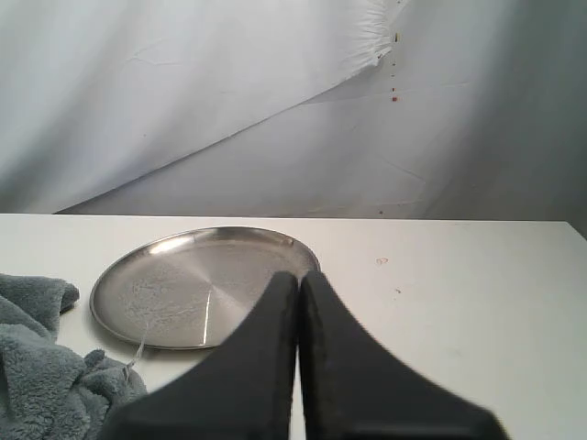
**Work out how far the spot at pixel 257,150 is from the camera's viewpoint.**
93.9cm.

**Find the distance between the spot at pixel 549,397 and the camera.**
36.8cm.

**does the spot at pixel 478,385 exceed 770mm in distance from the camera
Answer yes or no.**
No.

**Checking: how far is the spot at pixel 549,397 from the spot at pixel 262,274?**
31.2cm.

